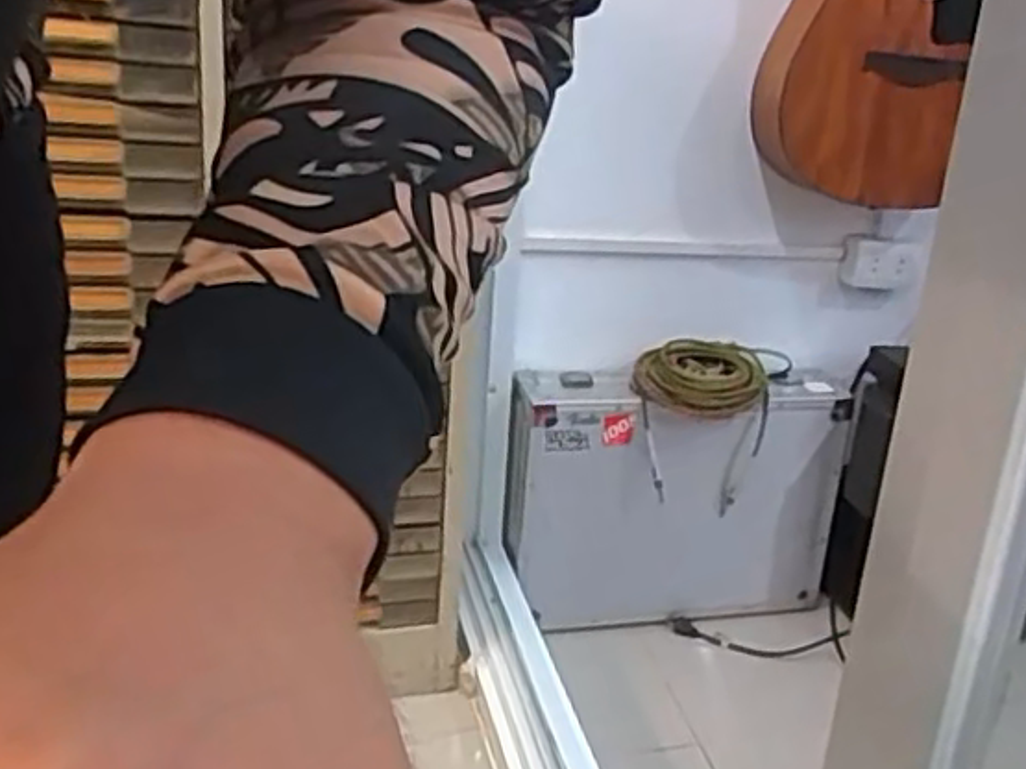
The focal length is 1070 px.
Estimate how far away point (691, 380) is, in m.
1.581
